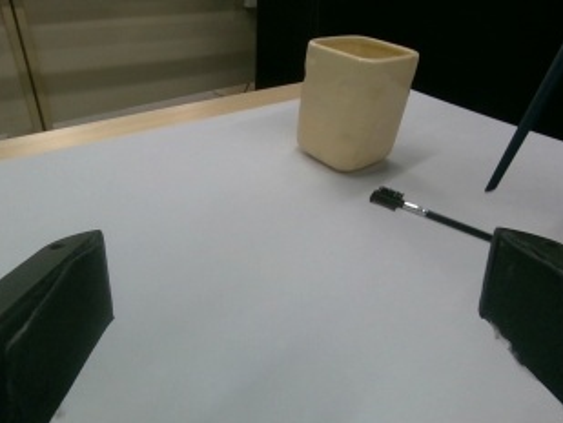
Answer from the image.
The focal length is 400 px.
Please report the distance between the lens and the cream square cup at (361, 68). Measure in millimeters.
329 mm
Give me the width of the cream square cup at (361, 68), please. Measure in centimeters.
10.0 cm
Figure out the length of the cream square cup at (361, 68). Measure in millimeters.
140 mm
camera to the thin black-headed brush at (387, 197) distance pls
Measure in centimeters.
35.5 cm
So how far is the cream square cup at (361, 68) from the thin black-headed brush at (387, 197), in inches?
4.5 in
